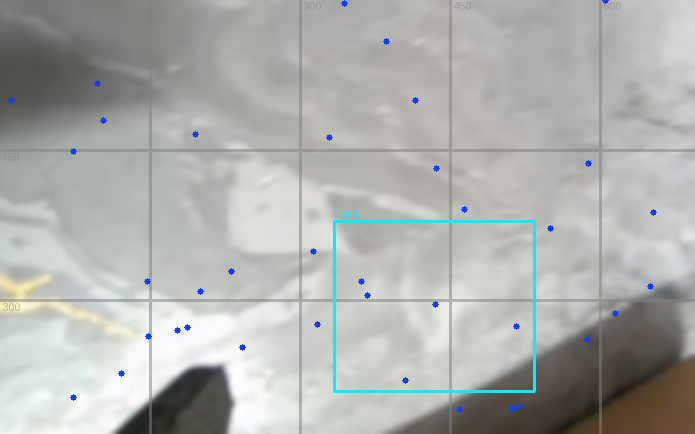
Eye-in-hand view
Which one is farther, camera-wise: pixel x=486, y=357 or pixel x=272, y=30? pixel x=486, y=357
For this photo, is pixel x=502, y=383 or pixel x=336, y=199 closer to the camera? pixel x=336, y=199
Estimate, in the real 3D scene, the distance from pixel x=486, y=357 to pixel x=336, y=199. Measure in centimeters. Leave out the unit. 8.5
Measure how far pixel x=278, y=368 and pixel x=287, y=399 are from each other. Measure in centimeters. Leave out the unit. 1.0
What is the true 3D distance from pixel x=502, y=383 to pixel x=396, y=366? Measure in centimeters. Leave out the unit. 5.0
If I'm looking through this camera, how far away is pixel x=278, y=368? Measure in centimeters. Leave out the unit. 17.2
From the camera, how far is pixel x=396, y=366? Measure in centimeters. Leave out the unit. 19.2
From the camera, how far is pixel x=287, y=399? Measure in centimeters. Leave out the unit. 17.7
